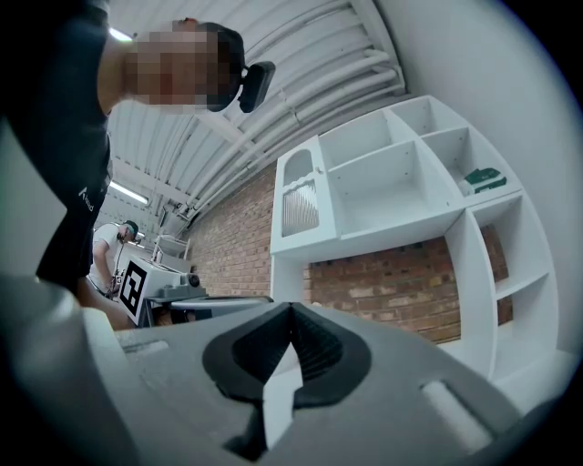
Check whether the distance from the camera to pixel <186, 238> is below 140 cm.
no
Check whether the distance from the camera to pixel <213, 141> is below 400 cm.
yes
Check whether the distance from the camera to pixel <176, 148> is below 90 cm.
no
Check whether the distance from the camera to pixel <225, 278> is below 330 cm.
yes
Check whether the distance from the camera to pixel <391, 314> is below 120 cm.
yes
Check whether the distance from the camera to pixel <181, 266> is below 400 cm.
yes
